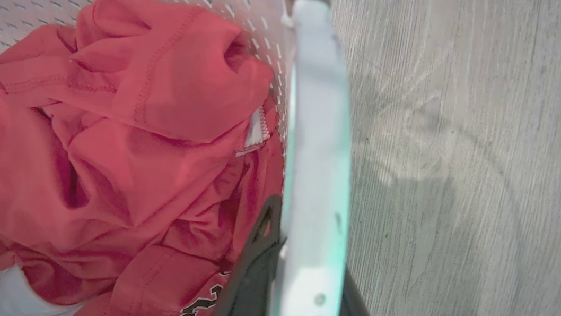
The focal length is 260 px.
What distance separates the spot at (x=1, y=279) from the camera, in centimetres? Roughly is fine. 17cm
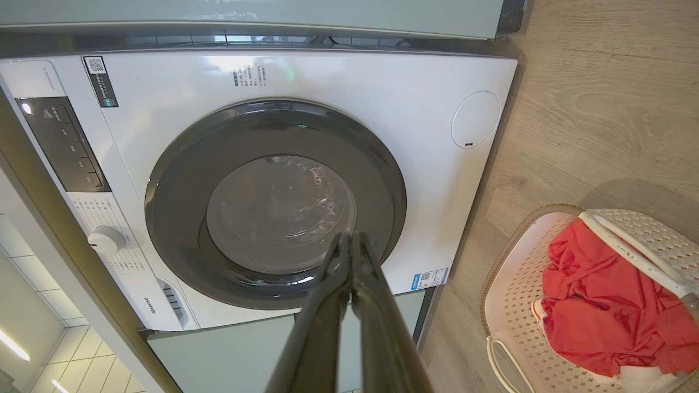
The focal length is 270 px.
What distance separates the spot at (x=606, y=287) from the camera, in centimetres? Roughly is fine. 34cm
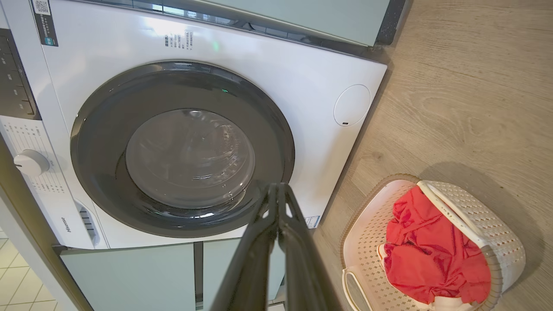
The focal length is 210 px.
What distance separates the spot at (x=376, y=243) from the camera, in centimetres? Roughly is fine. 51cm
